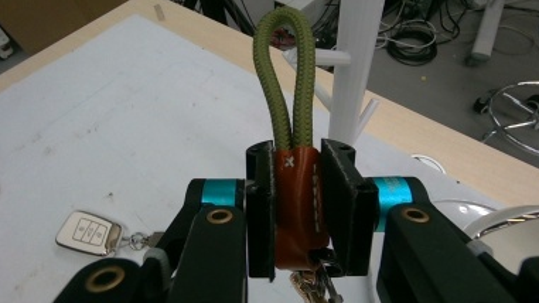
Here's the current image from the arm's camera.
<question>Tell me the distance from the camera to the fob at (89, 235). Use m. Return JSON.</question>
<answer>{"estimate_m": 0.306}</answer>
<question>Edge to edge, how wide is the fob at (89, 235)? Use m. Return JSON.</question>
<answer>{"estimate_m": 0.037}</answer>
